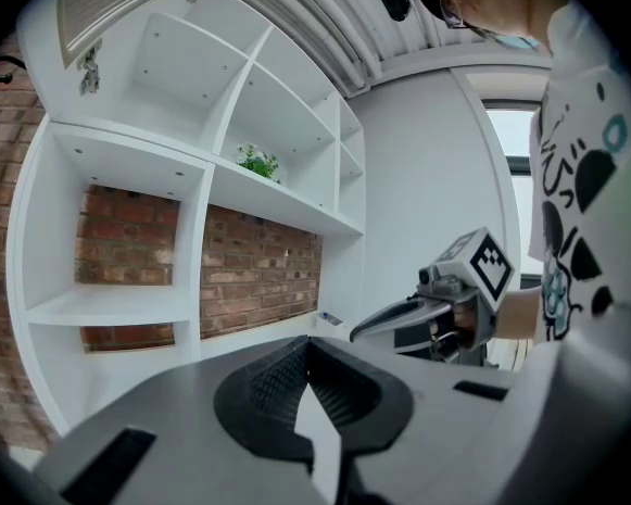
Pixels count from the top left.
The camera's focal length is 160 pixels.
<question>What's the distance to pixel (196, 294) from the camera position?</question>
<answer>About 21.4 cm.</answer>
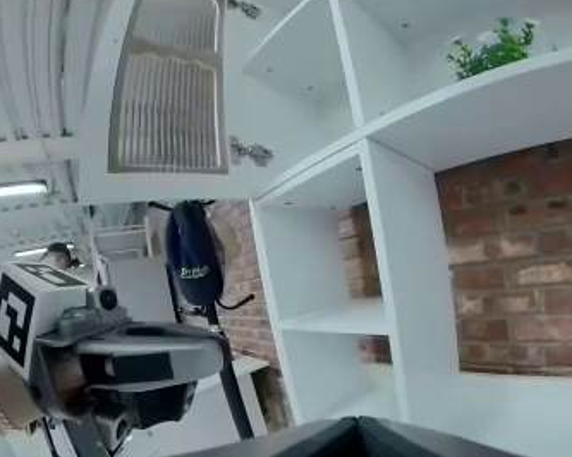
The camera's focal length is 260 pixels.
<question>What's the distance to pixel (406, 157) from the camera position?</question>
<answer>About 39.5 cm.</answer>
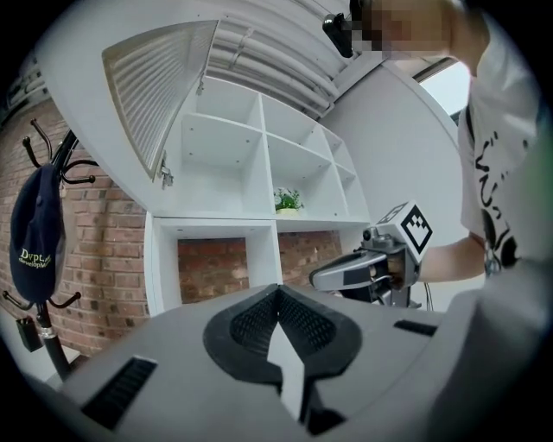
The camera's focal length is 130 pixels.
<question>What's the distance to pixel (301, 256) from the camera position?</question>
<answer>About 75.8 cm.</answer>
